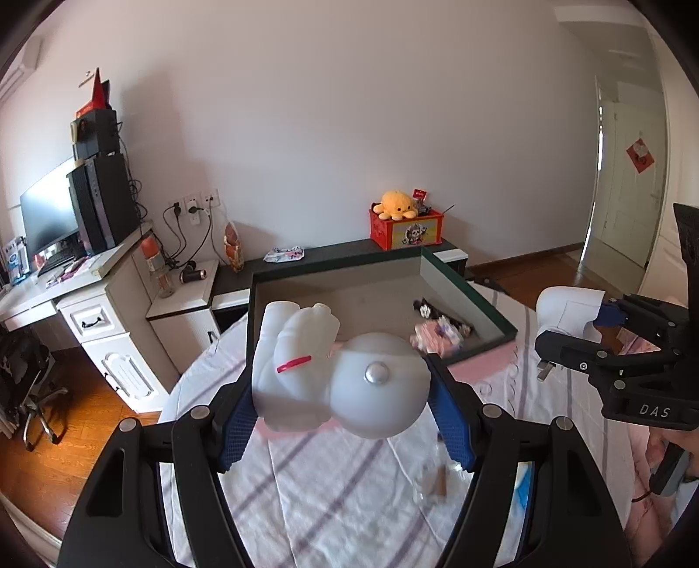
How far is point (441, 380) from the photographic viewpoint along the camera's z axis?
0.302ft

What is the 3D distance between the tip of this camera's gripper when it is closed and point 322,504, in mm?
148

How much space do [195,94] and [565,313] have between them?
1.380 metres

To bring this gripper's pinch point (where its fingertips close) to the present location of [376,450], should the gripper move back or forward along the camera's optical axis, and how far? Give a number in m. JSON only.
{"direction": "forward", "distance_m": 0.080}

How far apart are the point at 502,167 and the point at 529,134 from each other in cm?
42.2

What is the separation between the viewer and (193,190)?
105.6 cm

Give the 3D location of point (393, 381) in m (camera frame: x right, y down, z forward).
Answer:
(0.017, 0.033, 0.088)

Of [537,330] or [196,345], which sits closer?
[537,330]

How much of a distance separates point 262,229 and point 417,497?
1268 mm

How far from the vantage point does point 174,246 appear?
112.8 cm

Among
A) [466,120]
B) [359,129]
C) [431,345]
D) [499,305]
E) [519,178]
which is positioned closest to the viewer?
[431,345]

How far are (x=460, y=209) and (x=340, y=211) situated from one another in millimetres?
783

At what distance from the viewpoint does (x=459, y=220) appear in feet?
5.131

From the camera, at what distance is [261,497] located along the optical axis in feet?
0.556

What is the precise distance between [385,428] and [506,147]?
194.9 cm

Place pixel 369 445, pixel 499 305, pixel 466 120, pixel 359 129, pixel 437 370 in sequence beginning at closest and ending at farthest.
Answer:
pixel 437 370 < pixel 369 445 < pixel 499 305 < pixel 359 129 < pixel 466 120

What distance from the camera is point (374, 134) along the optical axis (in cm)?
117.0

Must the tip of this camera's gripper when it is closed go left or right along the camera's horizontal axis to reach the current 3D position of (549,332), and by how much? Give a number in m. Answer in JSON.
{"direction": "right", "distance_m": 0.126}

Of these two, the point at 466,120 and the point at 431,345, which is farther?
the point at 466,120

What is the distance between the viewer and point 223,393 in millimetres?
83

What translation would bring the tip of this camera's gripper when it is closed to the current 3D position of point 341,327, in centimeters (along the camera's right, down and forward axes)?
(-0.3, 1.8, 22.7)

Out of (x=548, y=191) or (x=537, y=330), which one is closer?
(x=537, y=330)

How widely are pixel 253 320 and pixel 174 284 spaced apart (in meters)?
0.988

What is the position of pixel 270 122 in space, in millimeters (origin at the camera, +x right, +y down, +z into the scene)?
(-329, -742, 1012)

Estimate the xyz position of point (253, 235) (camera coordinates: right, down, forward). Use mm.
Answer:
(-445, -256, 1260)

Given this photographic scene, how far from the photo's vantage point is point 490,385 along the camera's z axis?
255 mm

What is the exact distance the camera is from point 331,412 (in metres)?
0.094
